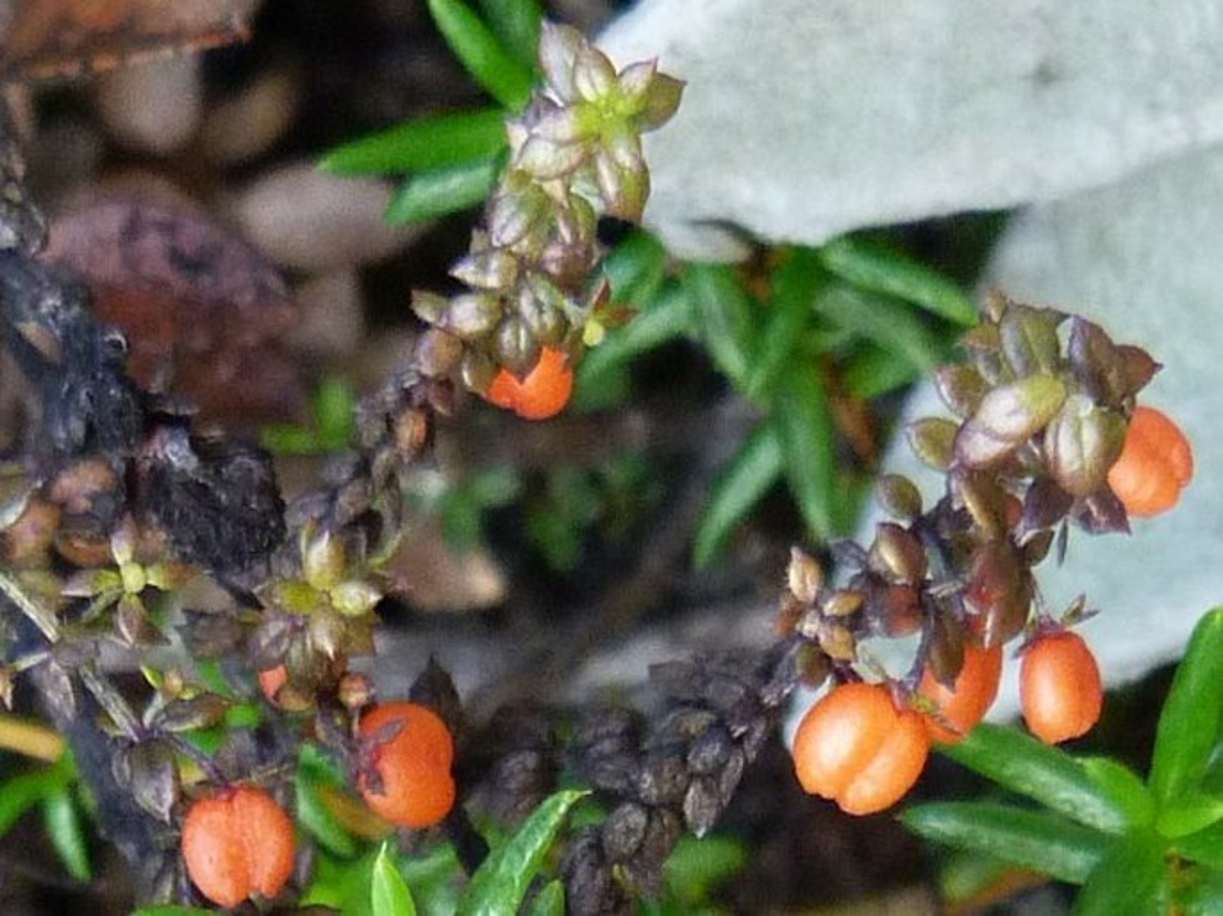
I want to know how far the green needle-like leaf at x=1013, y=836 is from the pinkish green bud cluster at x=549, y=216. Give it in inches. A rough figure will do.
1
